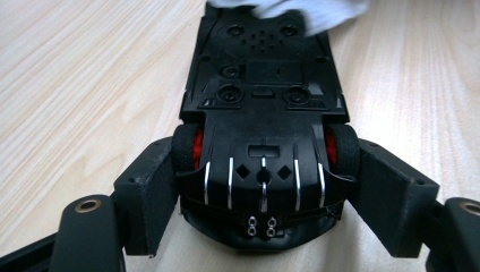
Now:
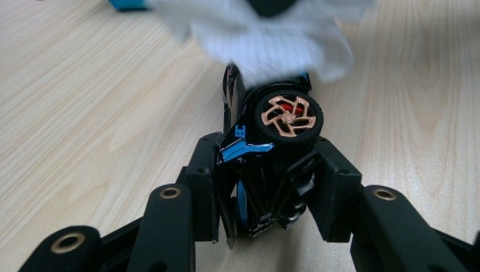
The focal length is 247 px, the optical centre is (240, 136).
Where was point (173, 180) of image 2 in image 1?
hidden
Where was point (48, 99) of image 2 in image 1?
[52, 67]
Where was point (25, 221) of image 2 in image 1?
[42, 194]
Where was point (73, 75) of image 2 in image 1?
[76, 42]
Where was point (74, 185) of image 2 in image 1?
[89, 157]
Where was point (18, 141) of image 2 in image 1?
[25, 112]
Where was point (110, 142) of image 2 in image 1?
[123, 111]
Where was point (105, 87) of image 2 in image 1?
[113, 54]
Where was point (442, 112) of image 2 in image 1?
out of view
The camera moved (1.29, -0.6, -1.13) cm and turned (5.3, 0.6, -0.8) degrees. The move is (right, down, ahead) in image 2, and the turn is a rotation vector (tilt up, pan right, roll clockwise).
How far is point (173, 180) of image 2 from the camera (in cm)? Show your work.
In image 1: hidden, so can't triangulate
Depth ≈ 14.2 cm
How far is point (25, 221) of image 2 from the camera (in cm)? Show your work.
In image 1: (42, 194)
Lens distortion: small
Without the rotation = (42, 194) rotated by (-5.3, -0.6, 0.8) degrees = (31, 216)
Parallax in x = 31 − 25 = 6 px, too small to triangulate
Depth ≈ 13.6 cm
